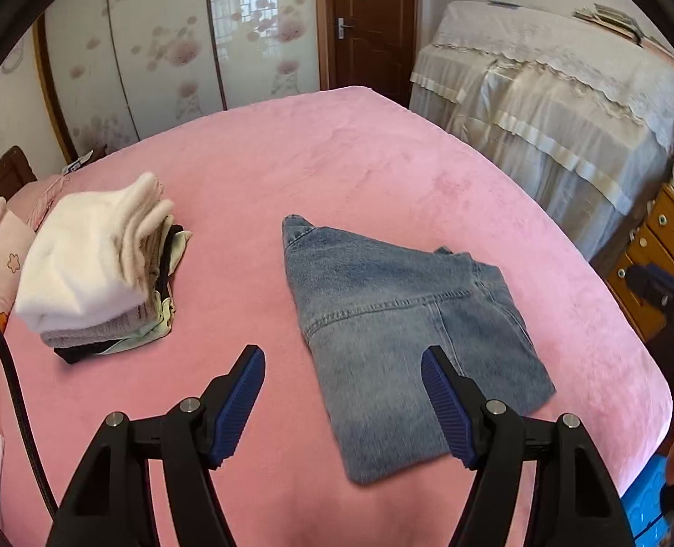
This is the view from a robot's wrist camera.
Of point (428, 460) and point (315, 250), the camera is closer to point (428, 460).
The 3D distance between point (297, 266) and point (411, 109) comes to 187 cm.
From the lens, point (297, 266) is about 40 cm away.
The camera sees point (315, 121) at a depth of 91 cm.
The segment joining point (315, 121) and point (244, 439) has a length of 98 cm.
In terms of distance to the camera, between point (294, 121) and point (244, 439) the larger belongs to point (294, 121).
